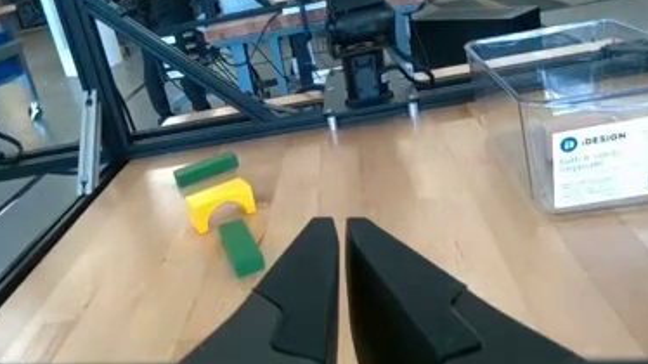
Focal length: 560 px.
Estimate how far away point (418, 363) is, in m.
0.067
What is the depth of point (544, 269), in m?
0.377
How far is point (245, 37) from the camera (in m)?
1.937
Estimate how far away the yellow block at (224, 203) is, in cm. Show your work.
Actual size ≈ 6.3 cm
Opposite edges: (191, 216), (252, 193)
Size in pixels = sqrt((252 - 191)^2 + (216 - 193)^2) = 65 px
Depth = focal length * actual size / size in pixels = 560 * 6.3 / 65 = 54.3 cm
